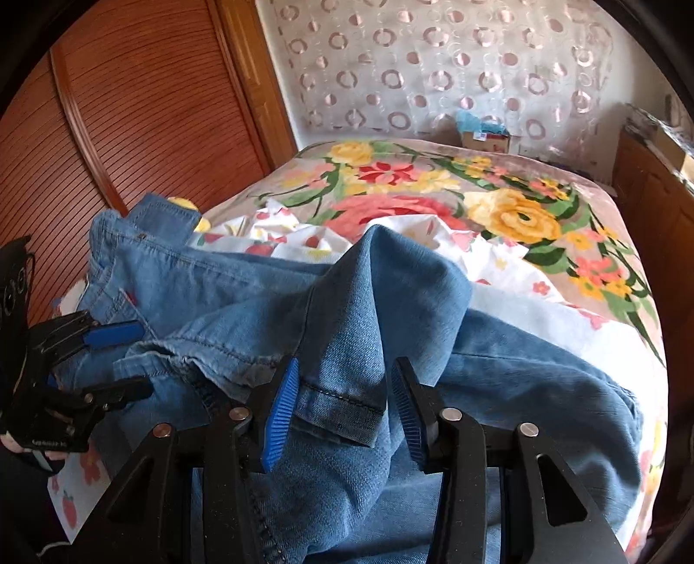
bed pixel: (542, 208)
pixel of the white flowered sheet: (499, 269)
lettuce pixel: No lettuce visible.
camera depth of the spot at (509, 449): 0.061m.
